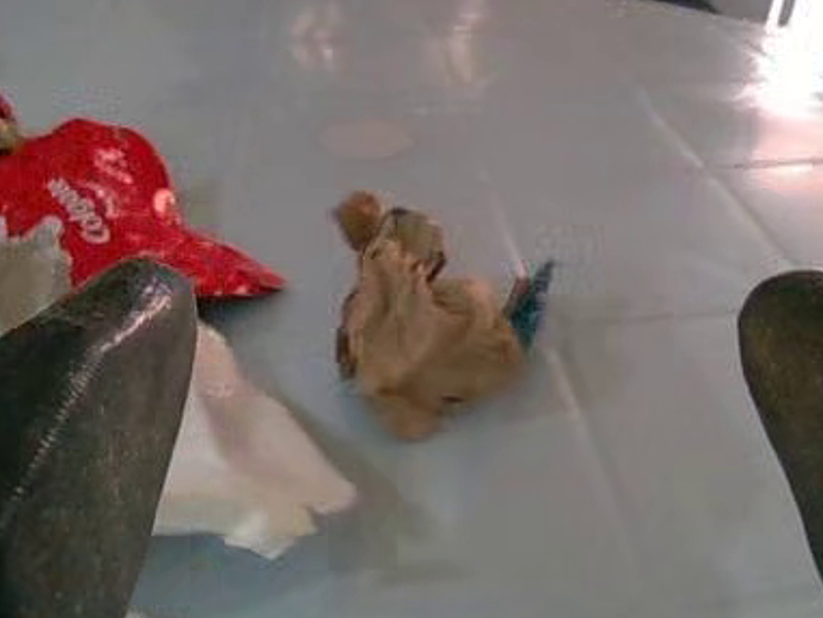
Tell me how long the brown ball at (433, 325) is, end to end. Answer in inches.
Looks like 2.6 inches.
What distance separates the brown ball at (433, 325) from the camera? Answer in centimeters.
It's 25.2 centimeters away.
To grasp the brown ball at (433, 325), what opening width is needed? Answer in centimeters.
Best guess: 4.3 centimeters.
